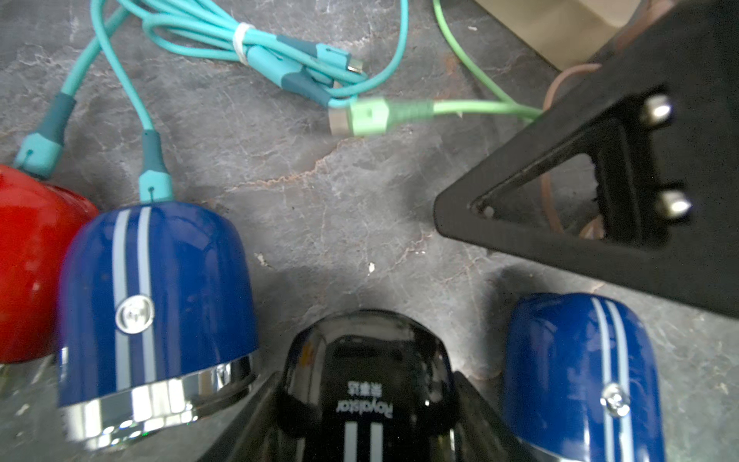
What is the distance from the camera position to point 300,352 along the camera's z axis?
0.262ft

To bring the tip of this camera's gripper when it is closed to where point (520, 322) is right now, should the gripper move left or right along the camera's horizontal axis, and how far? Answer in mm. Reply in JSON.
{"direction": "right", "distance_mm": 65}

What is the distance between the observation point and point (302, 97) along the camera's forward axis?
13.1 cm

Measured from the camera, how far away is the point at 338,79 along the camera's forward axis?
0.373ft

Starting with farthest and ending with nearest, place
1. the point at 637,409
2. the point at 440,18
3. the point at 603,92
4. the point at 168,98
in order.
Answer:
the point at 440,18
the point at 168,98
the point at 637,409
the point at 603,92

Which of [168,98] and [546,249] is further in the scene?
[168,98]

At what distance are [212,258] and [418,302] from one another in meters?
0.09

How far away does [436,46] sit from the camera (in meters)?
0.15

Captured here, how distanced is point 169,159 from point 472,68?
162 mm

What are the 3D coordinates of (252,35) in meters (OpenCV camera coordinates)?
(-0.049, -0.080, 0.111)

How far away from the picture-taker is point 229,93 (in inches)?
4.98

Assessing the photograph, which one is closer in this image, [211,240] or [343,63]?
[211,240]

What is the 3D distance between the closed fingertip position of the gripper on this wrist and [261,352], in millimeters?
47

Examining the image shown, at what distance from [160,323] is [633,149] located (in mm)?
148

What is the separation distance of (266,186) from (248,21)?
0.09 metres

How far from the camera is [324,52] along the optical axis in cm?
11.3

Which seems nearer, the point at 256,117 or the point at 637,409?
the point at 637,409

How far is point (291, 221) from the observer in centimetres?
12.0

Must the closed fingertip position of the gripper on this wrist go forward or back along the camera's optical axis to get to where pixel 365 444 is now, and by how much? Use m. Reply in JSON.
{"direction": "back", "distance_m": 0.027}

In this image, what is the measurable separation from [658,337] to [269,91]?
0.764 ft

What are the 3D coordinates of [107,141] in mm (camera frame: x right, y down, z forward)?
(-116, -39, 116)

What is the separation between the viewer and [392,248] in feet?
0.41

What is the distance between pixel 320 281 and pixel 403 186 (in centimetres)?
5.9

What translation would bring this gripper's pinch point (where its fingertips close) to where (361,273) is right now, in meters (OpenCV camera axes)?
(-0.002, -0.033, 0.025)

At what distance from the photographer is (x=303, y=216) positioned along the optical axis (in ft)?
0.40

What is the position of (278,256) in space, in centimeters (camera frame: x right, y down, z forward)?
(-4.0, 1.0, 11.7)

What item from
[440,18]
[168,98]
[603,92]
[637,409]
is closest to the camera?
[603,92]
